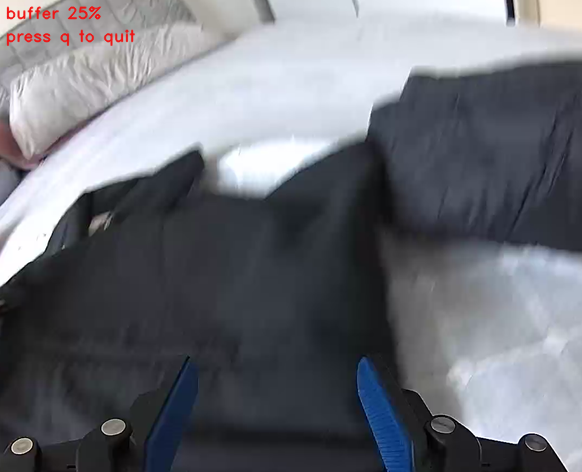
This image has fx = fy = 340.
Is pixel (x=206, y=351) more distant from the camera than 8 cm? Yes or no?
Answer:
yes
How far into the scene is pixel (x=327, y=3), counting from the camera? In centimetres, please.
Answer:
It's roughly 168.1 cm from the lens.
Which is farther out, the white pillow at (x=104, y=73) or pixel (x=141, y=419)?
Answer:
Probably the white pillow at (x=104, y=73).
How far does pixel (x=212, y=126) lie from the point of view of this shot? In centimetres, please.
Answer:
It's 53.4 cm away.
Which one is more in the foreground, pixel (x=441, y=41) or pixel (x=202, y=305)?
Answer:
Pixel (x=202, y=305) is in front.
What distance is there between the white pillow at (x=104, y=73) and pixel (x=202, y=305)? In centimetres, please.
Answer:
Estimated: 118.0 cm.
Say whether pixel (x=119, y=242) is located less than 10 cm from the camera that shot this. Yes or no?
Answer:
no
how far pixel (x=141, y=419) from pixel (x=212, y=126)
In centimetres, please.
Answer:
Approximately 52.6 cm.
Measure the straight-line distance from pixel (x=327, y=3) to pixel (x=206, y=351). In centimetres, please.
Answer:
That's roughly 214.2 cm.
